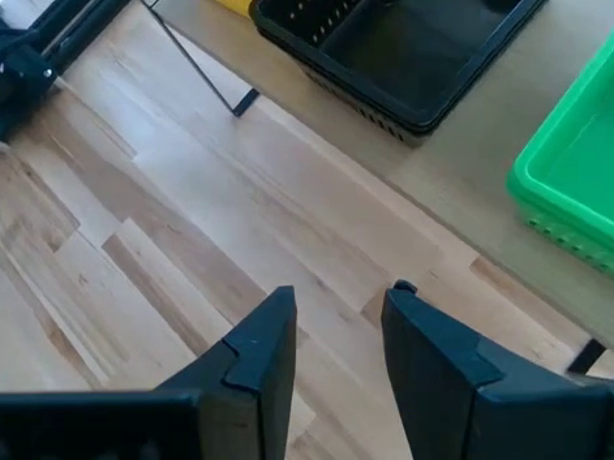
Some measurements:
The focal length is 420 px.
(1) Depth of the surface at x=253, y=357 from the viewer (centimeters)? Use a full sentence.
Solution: The surface at x=253, y=357 has a depth from the camera of 6.7 centimeters.
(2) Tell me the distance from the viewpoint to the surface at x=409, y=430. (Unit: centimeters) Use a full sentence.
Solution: Looking through the camera, the surface at x=409, y=430 is about 8.6 centimeters away.
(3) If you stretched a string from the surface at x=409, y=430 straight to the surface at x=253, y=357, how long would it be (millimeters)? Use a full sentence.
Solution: The Euclidean distance from the surface at x=409, y=430 to the surface at x=253, y=357 measures 41 millimeters.
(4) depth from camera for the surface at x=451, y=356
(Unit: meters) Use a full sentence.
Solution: Looking through the camera, the surface at x=451, y=356 is about 0.069 meters away.
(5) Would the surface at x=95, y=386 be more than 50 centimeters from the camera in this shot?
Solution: no
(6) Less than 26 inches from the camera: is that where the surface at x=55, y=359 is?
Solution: yes
